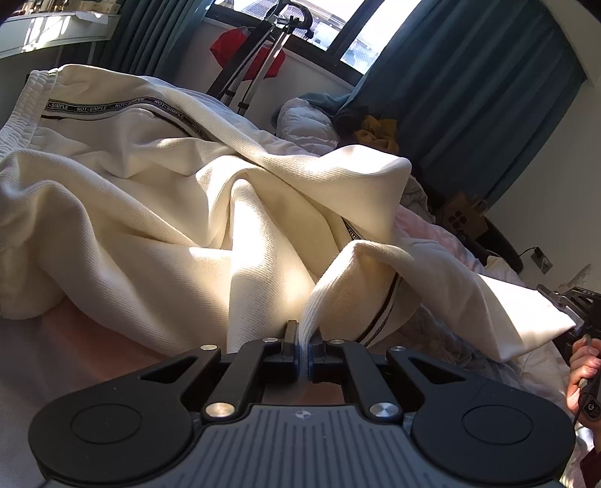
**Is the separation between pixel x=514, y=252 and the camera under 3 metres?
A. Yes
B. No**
A. Yes

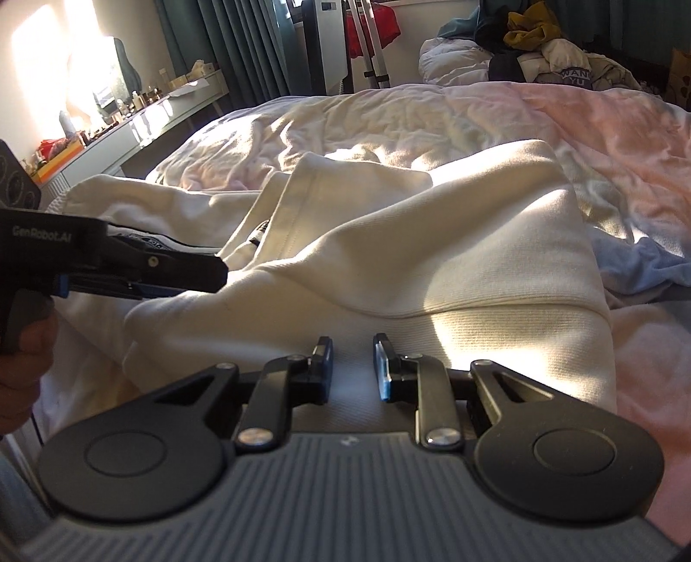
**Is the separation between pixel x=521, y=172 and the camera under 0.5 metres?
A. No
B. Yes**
B. Yes

